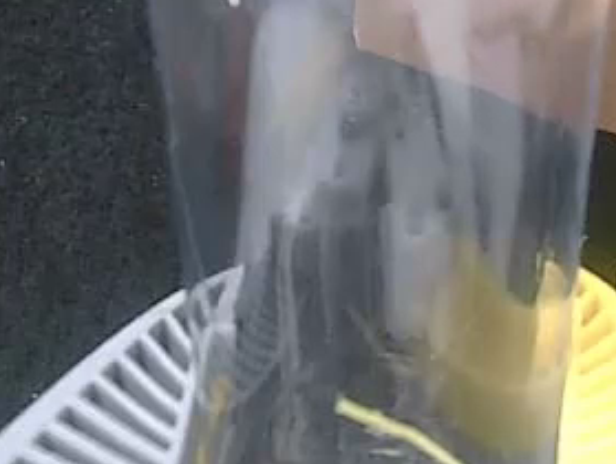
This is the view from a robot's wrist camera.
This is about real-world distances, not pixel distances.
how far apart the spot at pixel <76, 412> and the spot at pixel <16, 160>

9.6 cm

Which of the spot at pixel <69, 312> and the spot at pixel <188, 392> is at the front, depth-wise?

The spot at pixel <188, 392>

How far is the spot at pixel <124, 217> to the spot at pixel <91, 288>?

1.4 cm

